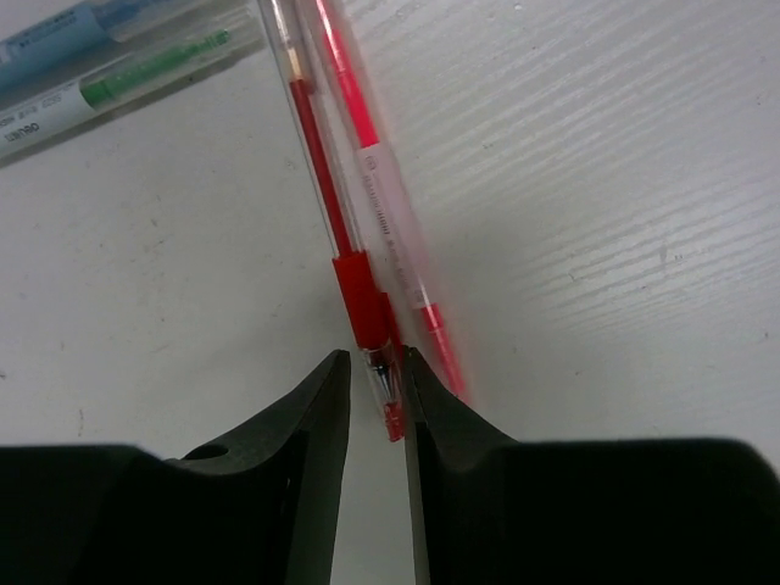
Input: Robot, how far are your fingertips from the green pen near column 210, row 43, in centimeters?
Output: ~10.1 cm.
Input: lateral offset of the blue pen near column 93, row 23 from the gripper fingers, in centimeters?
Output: Left: 7.4 cm.
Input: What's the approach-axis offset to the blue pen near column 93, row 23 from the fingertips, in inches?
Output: ~2.2 in.
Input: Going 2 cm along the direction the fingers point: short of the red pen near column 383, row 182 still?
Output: Yes.
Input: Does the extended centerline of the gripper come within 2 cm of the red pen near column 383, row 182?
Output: No.
